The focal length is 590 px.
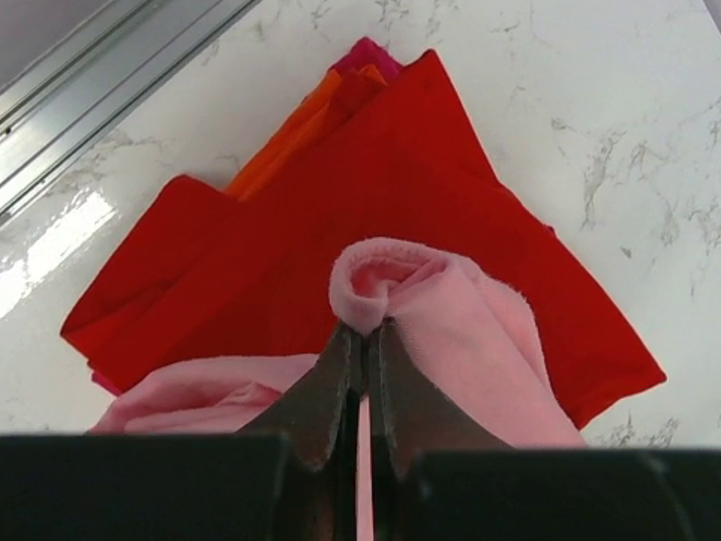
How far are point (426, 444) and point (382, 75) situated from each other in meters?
0.270

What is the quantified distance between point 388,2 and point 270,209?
0.162 m

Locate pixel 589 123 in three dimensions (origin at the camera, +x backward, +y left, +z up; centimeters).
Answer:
(-40.2, -15.9, 10.2)

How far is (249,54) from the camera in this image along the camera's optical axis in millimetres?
320

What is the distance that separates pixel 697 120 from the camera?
0.435 meters

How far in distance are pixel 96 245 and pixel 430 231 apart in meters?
0.173

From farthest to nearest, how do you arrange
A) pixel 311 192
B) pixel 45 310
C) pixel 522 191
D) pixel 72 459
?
pixel 522 191 > pixel 45 310 > pixel 311 192 > pixel 72 459

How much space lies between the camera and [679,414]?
46.5 cm

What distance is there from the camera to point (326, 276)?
28.2 cm

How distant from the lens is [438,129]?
0.284 meters

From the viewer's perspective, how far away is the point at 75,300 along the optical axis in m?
0.306

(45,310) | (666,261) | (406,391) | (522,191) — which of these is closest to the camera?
(406,391)

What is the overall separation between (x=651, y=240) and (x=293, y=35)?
0.976 feet

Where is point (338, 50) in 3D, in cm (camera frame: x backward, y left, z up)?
(-33.6, 1.3, 12.7)

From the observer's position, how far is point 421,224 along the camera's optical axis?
0.290 m

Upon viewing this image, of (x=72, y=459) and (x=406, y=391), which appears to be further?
(x=406, y=391)

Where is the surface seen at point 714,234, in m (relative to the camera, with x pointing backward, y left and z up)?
(-0.455, -0.280, 0.028)

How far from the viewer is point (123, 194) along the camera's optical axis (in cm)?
30.8

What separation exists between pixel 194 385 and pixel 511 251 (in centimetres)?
17.8

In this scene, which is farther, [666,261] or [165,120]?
[666,261]

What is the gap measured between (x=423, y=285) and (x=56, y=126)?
0.780 ft

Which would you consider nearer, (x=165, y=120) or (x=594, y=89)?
(x=165, y=120)

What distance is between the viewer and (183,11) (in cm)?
31.1
